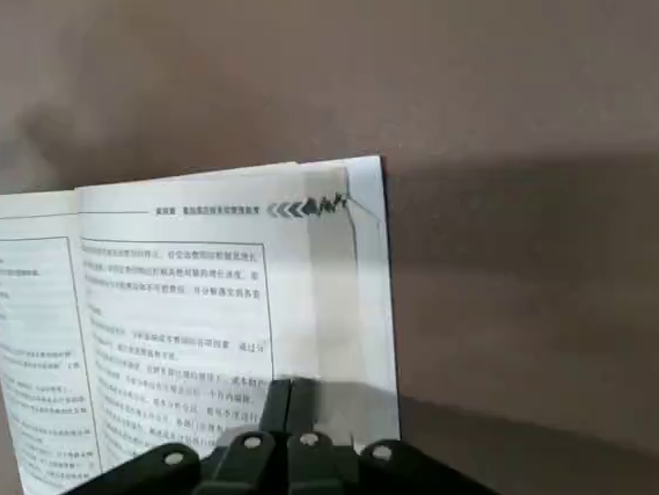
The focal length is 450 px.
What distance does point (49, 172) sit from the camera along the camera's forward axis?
10.68 inches

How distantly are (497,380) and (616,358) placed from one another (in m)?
0.030

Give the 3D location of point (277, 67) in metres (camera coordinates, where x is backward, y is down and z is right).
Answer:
(-0.156, -0.063, -0.018)

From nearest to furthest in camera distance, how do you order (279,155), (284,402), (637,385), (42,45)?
1. (637,385)
2. (284,402)
3. (279,155)
4. (42,45)

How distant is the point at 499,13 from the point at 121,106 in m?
0.183

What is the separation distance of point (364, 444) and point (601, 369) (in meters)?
0.075

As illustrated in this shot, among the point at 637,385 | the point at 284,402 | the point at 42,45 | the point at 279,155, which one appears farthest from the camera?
the point at 42,45

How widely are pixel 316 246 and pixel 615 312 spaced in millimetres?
84

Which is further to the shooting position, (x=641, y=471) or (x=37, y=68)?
(x=37, y=68)

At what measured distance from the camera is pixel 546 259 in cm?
11.4

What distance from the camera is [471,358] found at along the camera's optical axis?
130 millimetres

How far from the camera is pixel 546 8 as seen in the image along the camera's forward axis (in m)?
0.106

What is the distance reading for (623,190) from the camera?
0.102 meters

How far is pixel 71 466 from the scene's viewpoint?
0.784ft

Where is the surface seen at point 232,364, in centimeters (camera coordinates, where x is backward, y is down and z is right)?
(-16.7, 4.4, -3.6)

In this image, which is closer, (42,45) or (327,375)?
(327,375)

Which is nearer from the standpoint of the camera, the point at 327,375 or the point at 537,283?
the point at 537,283

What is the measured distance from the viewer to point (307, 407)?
0.423 ft

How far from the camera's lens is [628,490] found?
4.37 inches

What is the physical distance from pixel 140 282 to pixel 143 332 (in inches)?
0.85

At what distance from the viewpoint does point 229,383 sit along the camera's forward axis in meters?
0.168

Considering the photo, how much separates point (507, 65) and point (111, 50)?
0.193 m

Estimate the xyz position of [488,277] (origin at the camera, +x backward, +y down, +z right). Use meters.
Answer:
(-0.124, 0.008, 0.043)
